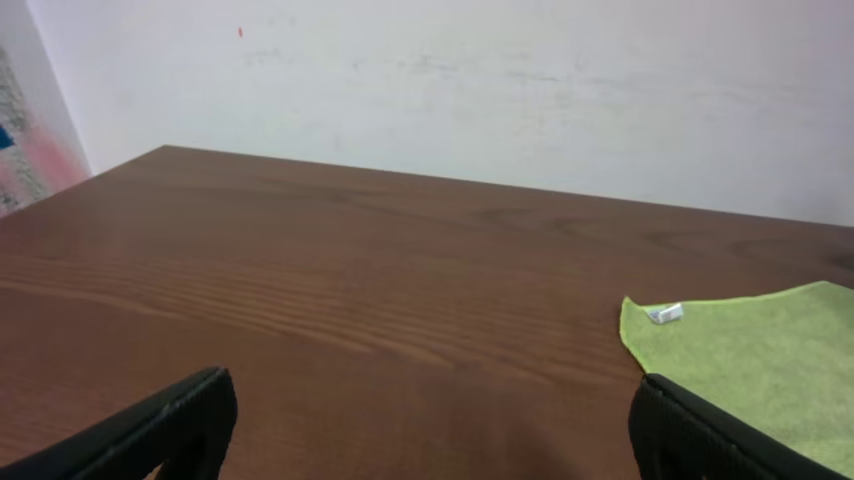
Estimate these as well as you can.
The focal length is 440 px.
Tell me how far the end effector's fingertips are from the cloth @ column 757, row 351. Give it in inches. No need to be exact.
=> 15 inches
Should you shift left or right to be lined up with the small white tag?
=> Right
How far in front of the tool tip does the small white tag sit along the gripper's pointing direction, ignoring sideways offset? Give it in inches. No need to be exact.
=> 10 inches
